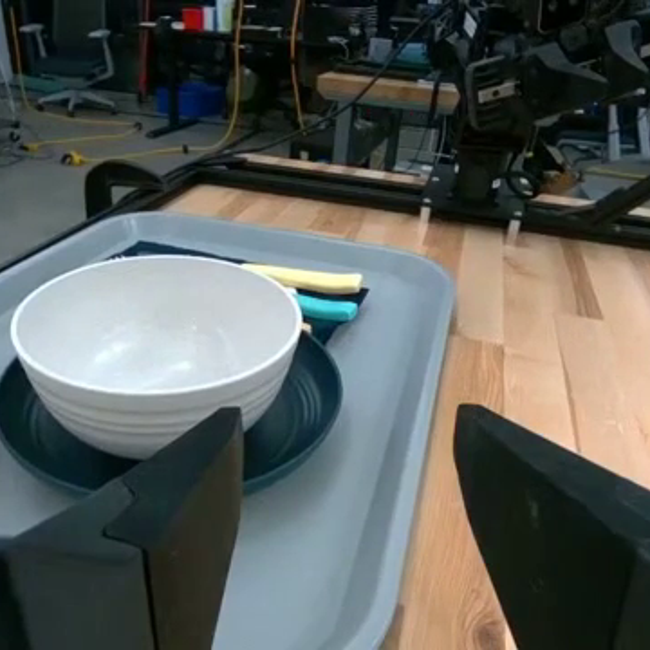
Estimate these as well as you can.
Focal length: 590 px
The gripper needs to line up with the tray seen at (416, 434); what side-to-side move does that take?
From here, 2.1 inches right.
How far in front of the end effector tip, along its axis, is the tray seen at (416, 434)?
Still 7.8 inches.
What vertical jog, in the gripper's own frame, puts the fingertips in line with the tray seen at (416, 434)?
Go 4.5 inches down.
